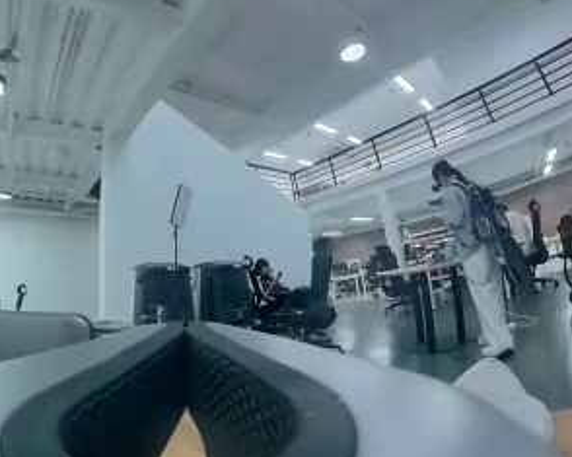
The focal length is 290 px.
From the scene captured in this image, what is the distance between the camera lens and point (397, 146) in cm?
637.8

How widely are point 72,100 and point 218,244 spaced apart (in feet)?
7.857

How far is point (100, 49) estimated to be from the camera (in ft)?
5.246

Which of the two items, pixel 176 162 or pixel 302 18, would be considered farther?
pixel 302 18

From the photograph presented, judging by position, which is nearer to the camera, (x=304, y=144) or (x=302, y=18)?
(x=302, y=18)

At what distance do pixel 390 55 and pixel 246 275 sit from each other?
5.312 meters

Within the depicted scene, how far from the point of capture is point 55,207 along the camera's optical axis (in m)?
3.808

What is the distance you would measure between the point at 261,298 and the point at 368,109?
5.441 m

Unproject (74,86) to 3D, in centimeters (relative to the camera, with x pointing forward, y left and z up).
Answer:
(187.8, 175.9, 121.4)

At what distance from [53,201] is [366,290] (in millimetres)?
6650

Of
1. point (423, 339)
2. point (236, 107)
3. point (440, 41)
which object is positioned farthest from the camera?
point (236, 107)

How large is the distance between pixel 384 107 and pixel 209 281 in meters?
5.942

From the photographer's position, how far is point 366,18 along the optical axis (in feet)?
15.652

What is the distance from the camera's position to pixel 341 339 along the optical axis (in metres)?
3.703

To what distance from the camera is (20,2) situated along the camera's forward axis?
95.1 centimetres

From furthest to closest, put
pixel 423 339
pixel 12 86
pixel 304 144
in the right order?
pixel 304 144, pixel 423 339, pixel 12 86

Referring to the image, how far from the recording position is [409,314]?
175.01 inches

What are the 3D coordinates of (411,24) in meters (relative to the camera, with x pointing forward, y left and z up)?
(4.965, -2.661, 3.713)

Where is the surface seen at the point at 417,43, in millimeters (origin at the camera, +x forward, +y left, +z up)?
(5345, -2867, 3519)

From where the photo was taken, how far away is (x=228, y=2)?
1.321m

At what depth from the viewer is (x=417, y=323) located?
9.705 feet

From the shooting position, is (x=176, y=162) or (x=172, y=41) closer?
(x=172, y=41)

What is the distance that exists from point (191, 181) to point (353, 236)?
4.796 meters
